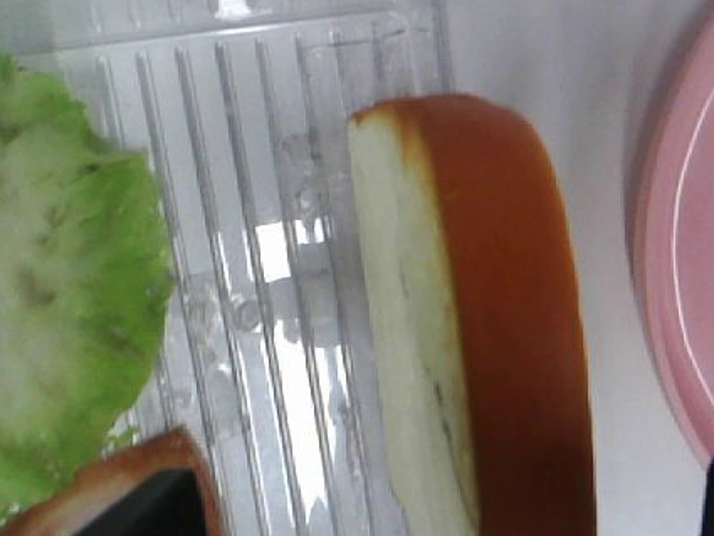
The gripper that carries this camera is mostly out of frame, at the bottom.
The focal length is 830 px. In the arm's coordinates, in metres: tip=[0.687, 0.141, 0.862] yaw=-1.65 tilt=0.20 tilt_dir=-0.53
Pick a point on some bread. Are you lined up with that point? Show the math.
Bread: pixel (469, 266)
Where the gripper would land: (444, 504)
Offset right in the picture ~ 0.002 m
Offset up in the picture ~ 0.037 m
Picture right, in the arm's axes = (cos(yaw), sin(yaw)) = (cos(-1.65), sin(-1.65)) = (-0.079, -0.997)
Picture up, in the arm's axes = (-sin(yaw), cos(yaw)) = (0.997, -0.079)
Move = offset right * picture right + offset up * picture up = 0.002 * (-0.079, -0.997) + 0.037 * (0.997, -0.079) = (0.037, -0.005) m
Target = tip + move = (0.687, 0.141) + (0.037, -0.005) = (0.724, 0.136) m
Length of the move = sqrt(0.037**2 + (-0.005)**2) = 0.037 m
Lined up (within 0.02 m)? 0.037 >= 0.02, so no
